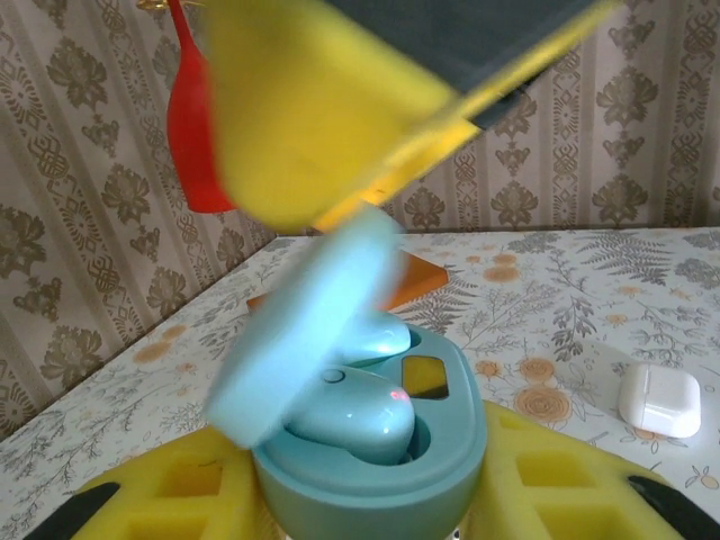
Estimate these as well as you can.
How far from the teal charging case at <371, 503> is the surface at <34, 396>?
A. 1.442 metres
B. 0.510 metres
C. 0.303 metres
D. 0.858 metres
B
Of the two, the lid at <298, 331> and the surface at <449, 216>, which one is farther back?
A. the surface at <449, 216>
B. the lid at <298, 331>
A
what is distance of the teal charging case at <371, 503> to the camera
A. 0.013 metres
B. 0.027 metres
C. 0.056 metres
C
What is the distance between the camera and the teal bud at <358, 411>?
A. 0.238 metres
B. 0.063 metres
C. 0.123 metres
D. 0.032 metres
B
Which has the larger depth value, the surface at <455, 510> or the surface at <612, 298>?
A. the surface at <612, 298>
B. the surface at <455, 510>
A
